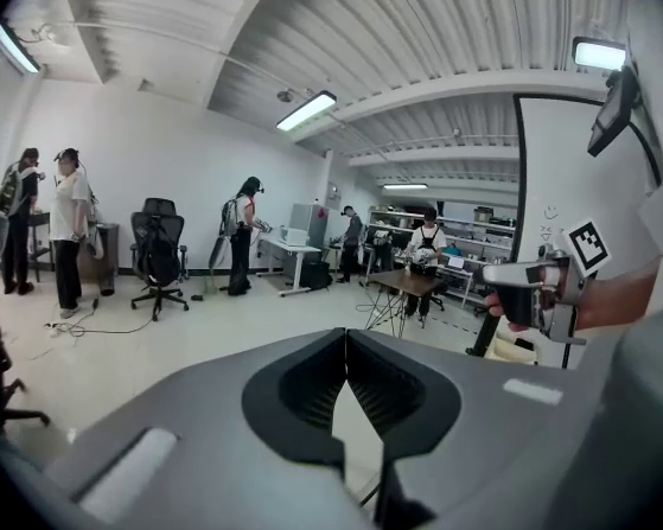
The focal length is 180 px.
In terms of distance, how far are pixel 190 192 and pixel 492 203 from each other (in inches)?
224.59

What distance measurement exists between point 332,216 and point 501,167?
11.542ft

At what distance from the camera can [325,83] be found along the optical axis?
1.472 meters

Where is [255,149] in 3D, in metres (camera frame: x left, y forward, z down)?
(1.331, 2.564, -1.925)

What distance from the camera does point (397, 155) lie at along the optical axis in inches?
111.67

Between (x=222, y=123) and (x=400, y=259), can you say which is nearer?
(x=222, y=123)

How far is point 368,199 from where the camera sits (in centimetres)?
463.0

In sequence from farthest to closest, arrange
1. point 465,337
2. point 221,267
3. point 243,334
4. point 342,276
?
point 342,276
point 221,267
point 465,337
point 243,334

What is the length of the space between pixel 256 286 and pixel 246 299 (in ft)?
1.611

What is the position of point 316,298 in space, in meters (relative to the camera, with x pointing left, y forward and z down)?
(0.238, 2.754, 0.514)

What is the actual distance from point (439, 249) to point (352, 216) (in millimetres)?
1763

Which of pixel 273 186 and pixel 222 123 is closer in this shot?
pixel 222 123

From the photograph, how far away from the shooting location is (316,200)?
322.6 centimetres

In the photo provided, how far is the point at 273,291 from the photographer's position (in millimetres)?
2697

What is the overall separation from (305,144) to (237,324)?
11.099ft

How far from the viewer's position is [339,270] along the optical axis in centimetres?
408.6

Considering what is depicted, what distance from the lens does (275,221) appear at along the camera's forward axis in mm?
3205

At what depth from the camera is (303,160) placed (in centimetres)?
321.8

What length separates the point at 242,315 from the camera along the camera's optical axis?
6.209 ft

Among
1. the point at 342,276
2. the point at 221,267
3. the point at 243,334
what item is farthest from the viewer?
the point at 342,276

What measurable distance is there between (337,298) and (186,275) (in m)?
2.385

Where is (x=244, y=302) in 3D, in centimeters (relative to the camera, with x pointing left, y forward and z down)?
(110.4, 218.4, 49.9)

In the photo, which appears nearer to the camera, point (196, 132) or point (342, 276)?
point (196, 132)
